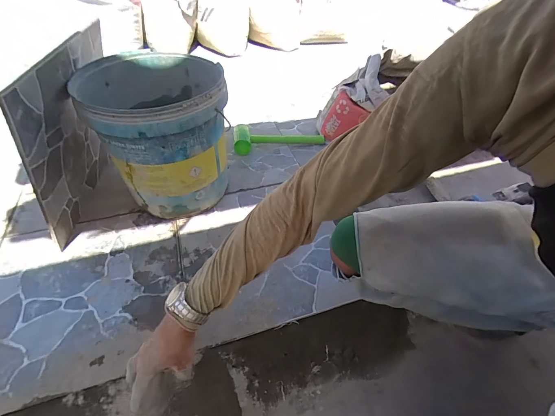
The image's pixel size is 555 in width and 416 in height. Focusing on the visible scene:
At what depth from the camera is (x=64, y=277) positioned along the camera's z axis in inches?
24.52

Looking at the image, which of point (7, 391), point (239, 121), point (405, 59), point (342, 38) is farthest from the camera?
point (239, 121)

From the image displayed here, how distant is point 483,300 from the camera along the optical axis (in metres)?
0.420

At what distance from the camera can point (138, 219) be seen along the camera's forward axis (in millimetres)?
736

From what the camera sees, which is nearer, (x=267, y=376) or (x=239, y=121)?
(x=267, y=376)

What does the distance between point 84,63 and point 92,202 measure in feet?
1.124

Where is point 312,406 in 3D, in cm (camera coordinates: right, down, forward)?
(6.3, 35.8, 50.3)

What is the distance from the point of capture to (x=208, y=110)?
0.567 meters

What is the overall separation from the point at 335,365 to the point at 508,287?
0.326m

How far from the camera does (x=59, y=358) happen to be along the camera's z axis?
1.688ft

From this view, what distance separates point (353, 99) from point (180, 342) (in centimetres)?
79.7

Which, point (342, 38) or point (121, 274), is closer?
point (121, 274)

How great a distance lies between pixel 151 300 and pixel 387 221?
0.503 meters

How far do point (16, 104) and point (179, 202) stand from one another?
0.341 m

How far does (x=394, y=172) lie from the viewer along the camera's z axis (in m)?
0.287

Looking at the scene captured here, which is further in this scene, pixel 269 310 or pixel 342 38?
pixel 342 38

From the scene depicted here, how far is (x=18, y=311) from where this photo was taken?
1.864 ft

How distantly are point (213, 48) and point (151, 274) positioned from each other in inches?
50.88

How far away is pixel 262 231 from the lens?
0.382m

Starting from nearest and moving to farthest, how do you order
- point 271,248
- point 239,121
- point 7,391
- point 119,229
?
point 271,248, point 7,391, point 119,229, point 239,121

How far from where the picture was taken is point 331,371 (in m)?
0.540

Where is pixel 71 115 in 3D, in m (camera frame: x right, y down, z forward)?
(-0.450, -0.202, 0.609)

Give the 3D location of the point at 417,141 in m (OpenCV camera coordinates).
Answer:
(0.129, -0.061, 0.259)
